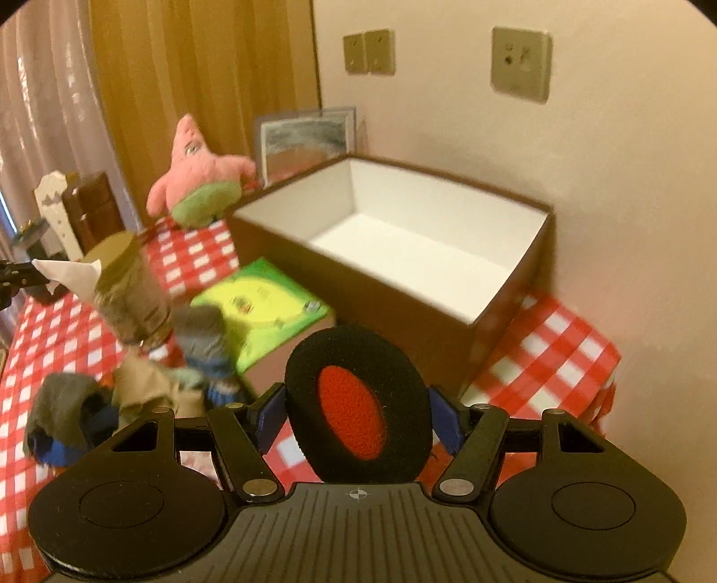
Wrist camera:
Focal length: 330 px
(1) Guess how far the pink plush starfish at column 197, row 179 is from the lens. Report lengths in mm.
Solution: 549
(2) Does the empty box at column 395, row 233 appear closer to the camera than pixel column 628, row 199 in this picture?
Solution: No.
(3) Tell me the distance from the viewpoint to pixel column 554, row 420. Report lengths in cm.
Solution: 7.8
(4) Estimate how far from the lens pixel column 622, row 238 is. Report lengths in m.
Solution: 0.279
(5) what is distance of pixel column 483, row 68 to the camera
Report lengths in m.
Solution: 0.332
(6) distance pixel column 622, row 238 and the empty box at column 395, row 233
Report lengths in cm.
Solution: 34.4
